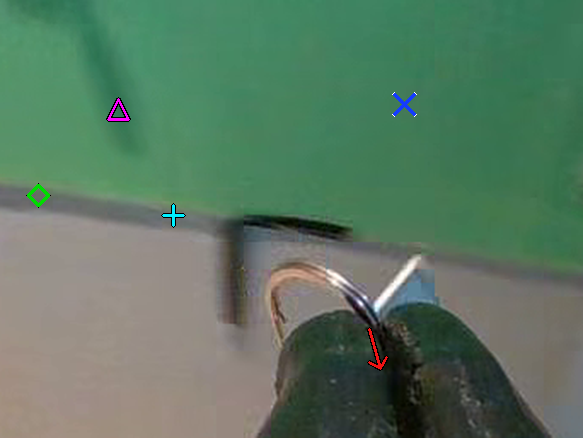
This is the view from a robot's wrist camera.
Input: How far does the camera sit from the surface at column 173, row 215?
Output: Close to 21.0 in.
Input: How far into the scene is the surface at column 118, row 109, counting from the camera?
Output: About 19.3 in.
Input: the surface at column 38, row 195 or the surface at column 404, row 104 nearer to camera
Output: The nearer one is the surface at column 404, row 104.
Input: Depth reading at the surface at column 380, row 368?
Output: 3.0 in from the camera.
